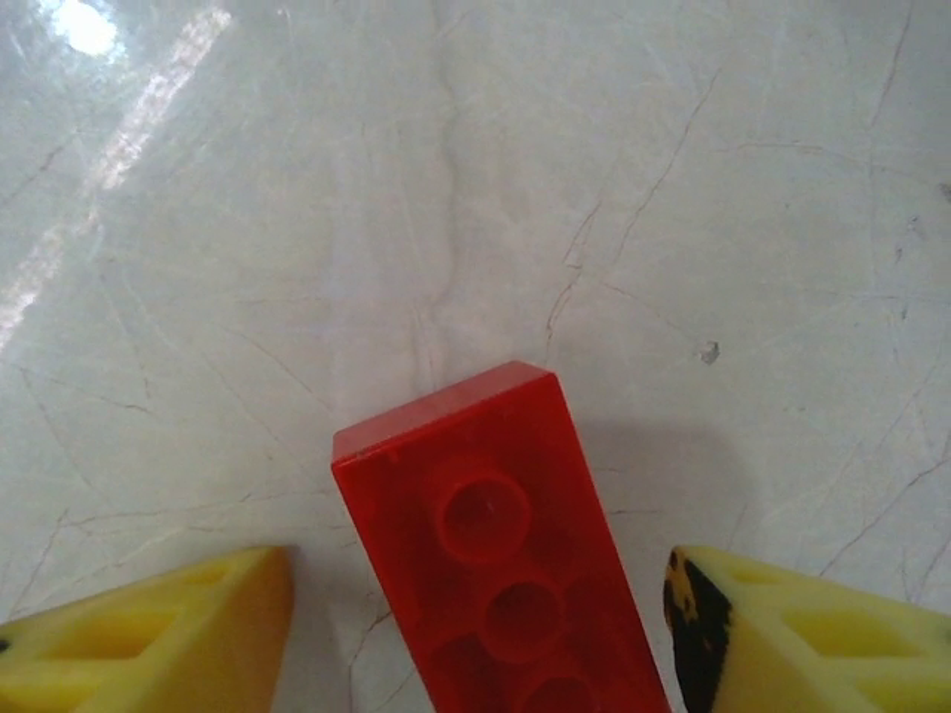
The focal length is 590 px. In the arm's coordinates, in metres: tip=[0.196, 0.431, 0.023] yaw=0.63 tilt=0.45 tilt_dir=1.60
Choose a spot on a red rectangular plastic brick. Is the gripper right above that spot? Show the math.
Red rectangular plastic brick: pixel (467, 489)
Going straight down, the gripper lands at: (477, 578)
Gap right in the picture ~ -0.004 m
Gap up in the picture ~ 0.018 m
Picture right, in the arm's axes = (cos(yaw), sin(yaw)) = (cos(0.63), sin(0.63)) = (0.808, 0.589)
Picture up, in the arm's axes = (-sin(yaw), cos(yaw)) = (-0.589, 0.808)
Move = gap right * picture right + gap up * picture up = -0.004 * (0.808, 0.589) + 0.018 * (-0.589, 0.808) = (-0.014, 0.012) m
Target = tip + move = (0.196, 0.431) + (-0.014, 0.012) = (0.182, 0.443) m
Length of the move = sqrt((-0.014)**2 + 0.012**2) = 0.018 m
Lined up (within 0.02 m)? 0.018 < 0.02, so yes
